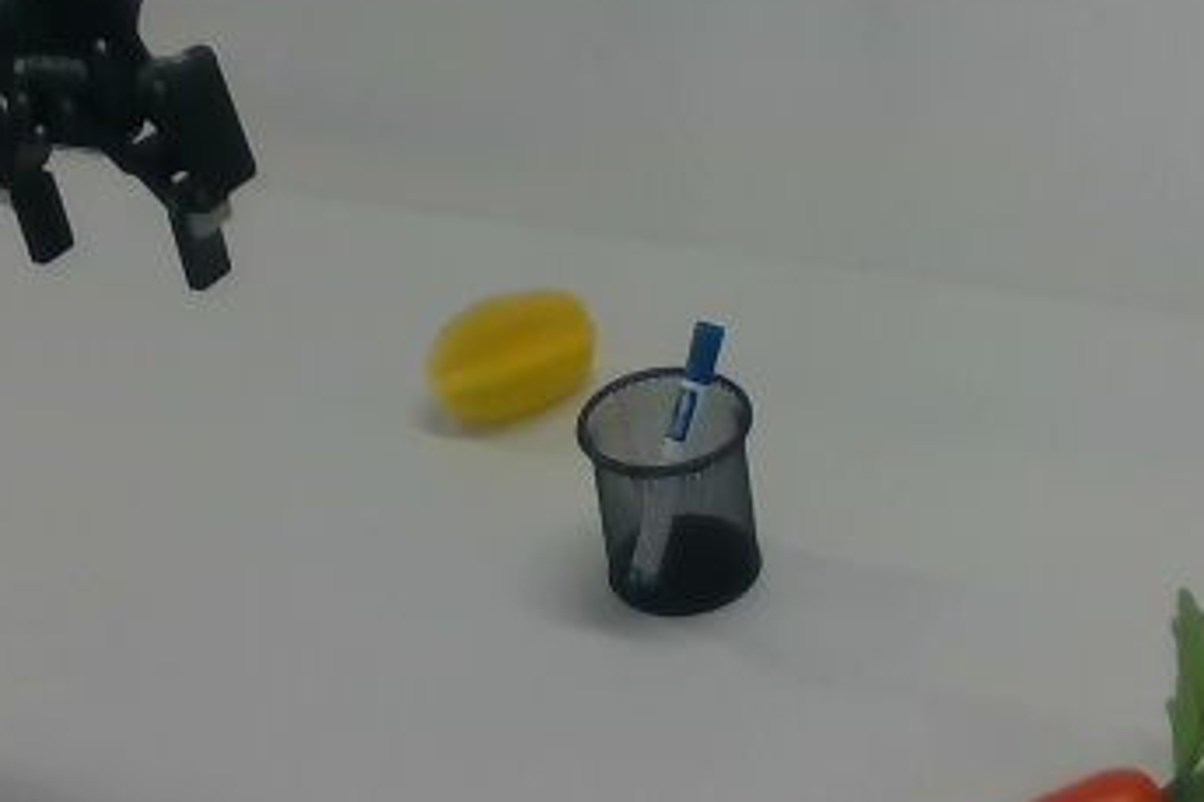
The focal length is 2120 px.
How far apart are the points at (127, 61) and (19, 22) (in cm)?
4.7
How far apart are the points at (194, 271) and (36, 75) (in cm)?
10.2
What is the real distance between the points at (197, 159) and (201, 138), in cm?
0.8
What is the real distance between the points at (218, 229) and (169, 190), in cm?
2.9
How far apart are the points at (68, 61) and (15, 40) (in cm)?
3.0
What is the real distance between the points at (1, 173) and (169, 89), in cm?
12.4
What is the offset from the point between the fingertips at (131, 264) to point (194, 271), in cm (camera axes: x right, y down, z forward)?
3.4, 0.4, -3.8
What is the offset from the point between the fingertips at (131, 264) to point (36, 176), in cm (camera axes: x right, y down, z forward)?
-4.3, -3.8, 0.6
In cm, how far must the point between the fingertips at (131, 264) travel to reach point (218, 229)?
6.1
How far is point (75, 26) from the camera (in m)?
0.831
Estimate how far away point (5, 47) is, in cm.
83.2
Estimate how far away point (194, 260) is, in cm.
88.2
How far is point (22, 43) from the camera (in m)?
0.830
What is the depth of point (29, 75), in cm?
87.3
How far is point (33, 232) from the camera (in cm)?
92.9
